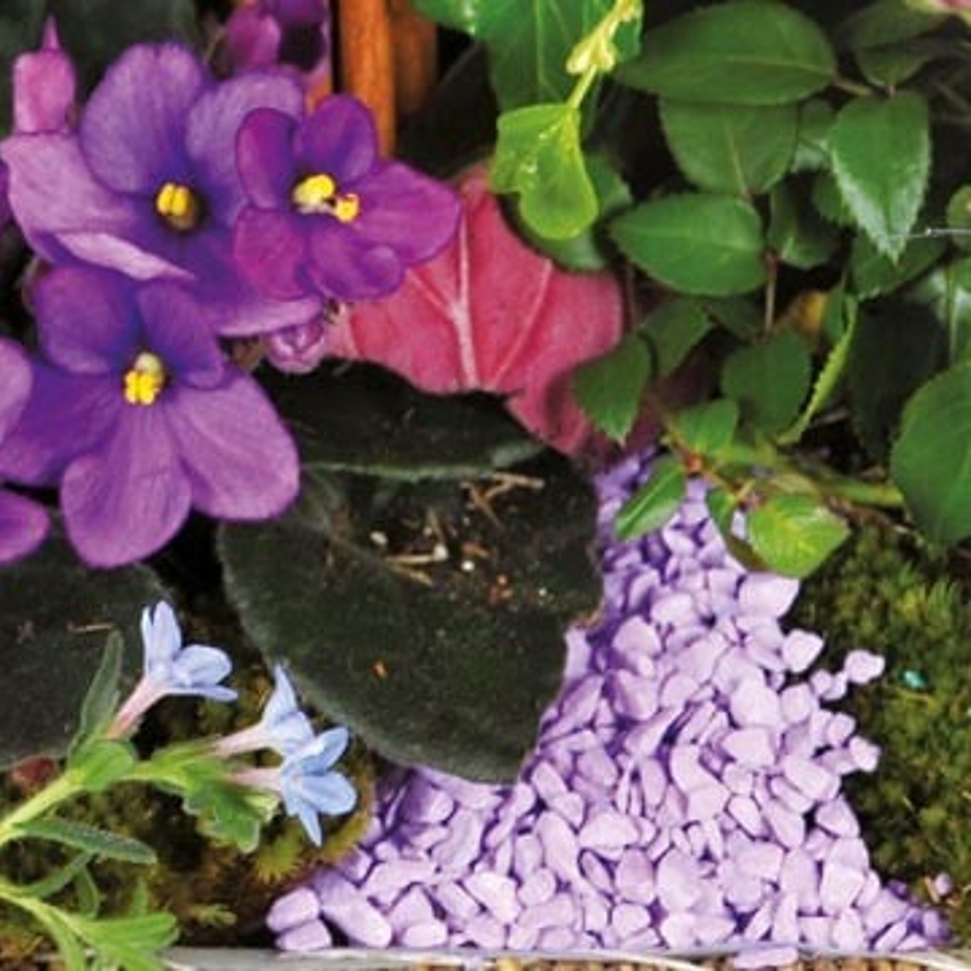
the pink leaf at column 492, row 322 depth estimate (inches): 20.8
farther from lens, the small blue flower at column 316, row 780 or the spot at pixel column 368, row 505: spot at pixel column 368, row 505
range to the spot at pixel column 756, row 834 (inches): 20.7
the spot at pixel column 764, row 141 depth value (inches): 20.0
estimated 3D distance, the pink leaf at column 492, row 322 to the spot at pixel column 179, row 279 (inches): 3.1
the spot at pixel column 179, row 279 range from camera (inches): 18.2
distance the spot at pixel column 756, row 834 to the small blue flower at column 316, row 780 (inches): 3.7
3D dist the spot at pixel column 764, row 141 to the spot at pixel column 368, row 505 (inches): 2.9
